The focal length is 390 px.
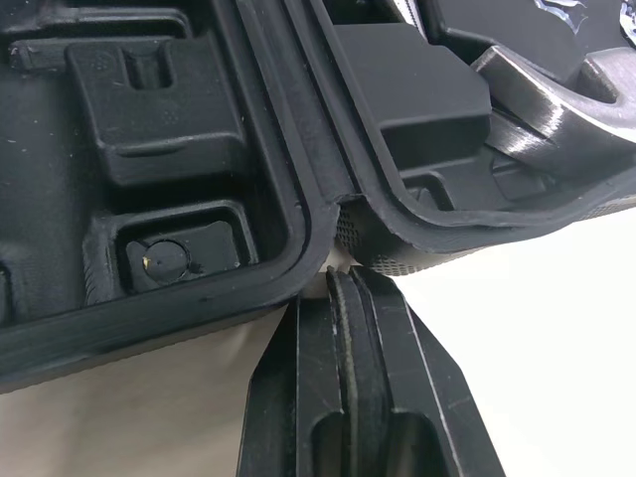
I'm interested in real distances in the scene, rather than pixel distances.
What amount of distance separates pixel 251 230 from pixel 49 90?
0.187 feet

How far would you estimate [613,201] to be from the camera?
0.10 meters

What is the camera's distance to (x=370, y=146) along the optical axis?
3.06 inches

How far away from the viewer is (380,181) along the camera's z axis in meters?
0.08

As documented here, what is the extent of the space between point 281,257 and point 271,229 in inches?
0.50

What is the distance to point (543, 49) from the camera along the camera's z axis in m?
0.11

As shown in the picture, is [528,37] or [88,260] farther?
[528,37]

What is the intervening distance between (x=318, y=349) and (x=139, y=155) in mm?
52

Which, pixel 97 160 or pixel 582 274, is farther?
pixel 582 274

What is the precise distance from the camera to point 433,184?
0.347 ft

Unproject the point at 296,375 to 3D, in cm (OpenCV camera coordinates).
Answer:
(-0.4, 2.1, 6.1)

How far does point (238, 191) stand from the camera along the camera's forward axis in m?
0.09

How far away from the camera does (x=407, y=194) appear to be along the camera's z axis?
75 mm

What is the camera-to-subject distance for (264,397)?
0.200 feet

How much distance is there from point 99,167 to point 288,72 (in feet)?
0.14

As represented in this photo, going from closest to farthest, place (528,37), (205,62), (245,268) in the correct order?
(245,268), (205,62), (528,37)

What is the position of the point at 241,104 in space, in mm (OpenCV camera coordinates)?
(-16, -29, 82)

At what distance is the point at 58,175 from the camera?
0.08 meters

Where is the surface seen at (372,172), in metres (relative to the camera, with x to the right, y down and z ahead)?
(0.010, -0.014, 0.077)

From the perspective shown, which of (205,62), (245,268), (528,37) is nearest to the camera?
(245,268)

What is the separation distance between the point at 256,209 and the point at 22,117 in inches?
2.20

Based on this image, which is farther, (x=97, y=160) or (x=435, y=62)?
(x=435, y=62)

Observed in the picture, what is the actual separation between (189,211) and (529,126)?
0.305ft
